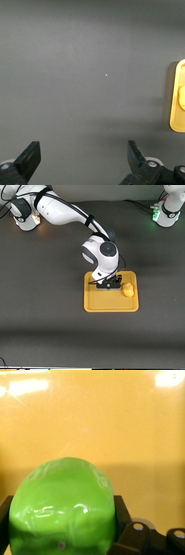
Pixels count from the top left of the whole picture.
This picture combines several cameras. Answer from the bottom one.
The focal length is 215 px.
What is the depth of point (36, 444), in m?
0.243
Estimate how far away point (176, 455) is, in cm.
23.6
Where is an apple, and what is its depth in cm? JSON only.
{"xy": [62, 511], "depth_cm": 11.4}
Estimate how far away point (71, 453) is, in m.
0.242
